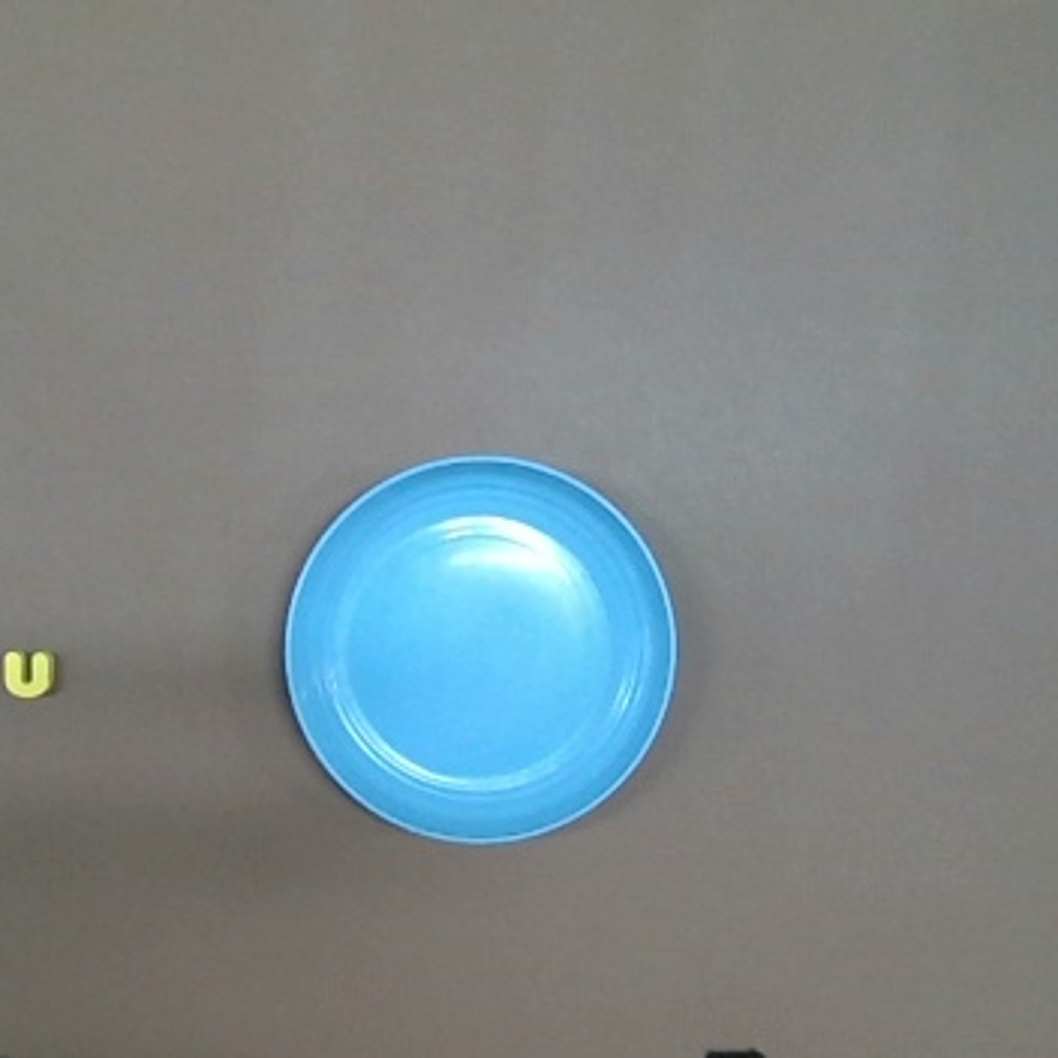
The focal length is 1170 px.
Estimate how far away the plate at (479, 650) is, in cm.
59.3
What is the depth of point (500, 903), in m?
0.623
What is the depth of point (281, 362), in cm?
59.3
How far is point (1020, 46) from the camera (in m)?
0.569
